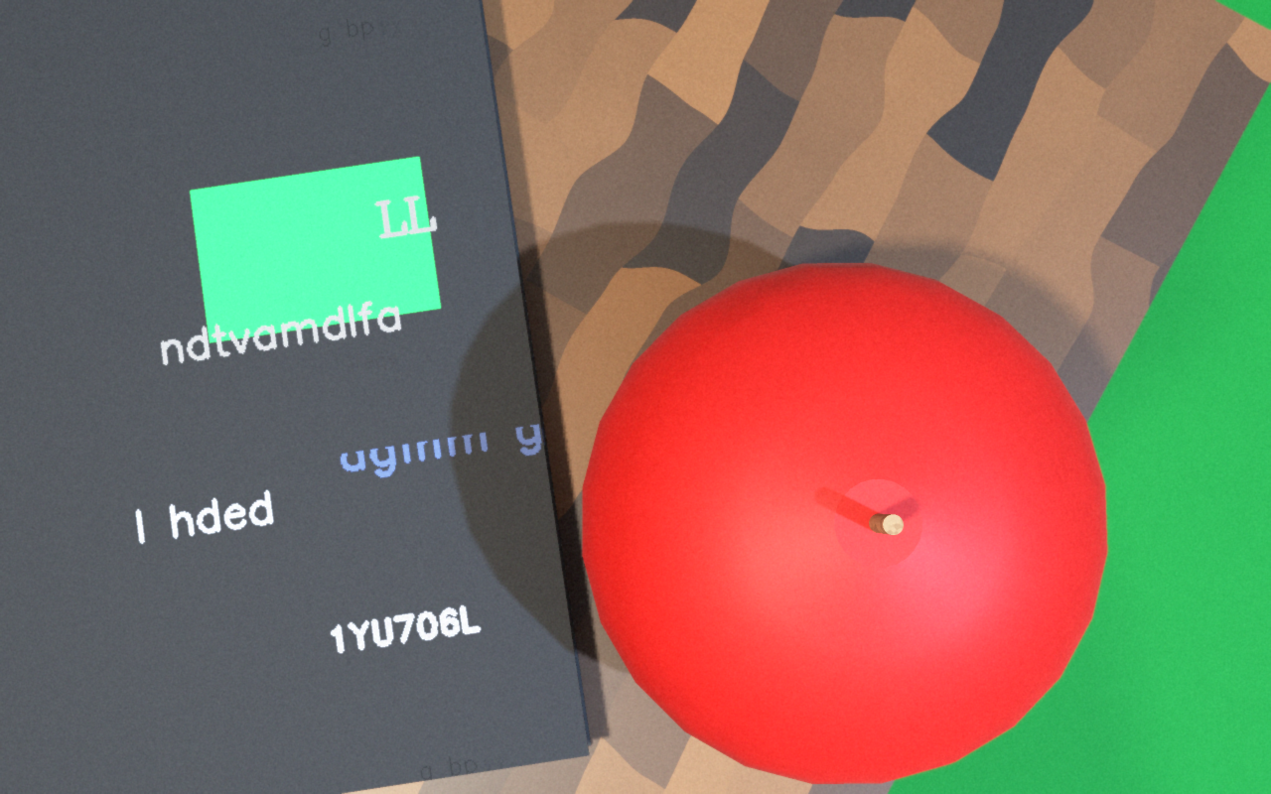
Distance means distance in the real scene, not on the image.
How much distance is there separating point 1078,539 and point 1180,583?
102.8 cm

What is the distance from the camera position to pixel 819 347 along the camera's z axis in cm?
18.8

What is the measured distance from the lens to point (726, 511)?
18.3cm

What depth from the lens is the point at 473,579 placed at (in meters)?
0.24

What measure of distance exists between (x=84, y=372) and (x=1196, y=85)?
0.681ft

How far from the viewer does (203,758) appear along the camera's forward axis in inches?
9.39

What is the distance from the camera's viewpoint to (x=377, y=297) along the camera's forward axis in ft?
0.80

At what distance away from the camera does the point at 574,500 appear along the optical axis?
253mm

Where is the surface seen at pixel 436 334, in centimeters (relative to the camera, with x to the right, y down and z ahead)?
(-3.5, -1.1, 24.4)

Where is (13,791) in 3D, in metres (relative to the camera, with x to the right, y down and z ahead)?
(-0.106, 0.067, 0.238)

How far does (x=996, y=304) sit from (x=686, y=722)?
0.10 metres

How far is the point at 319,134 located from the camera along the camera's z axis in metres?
0.25

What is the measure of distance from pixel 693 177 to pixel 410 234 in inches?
2.09

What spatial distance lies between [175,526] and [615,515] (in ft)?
0.29

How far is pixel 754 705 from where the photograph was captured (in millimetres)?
188

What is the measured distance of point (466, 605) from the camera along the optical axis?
0.789 ft

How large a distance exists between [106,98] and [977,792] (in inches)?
40.16

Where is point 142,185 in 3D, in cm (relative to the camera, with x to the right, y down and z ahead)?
(-8.7, -3.7, 24.6)
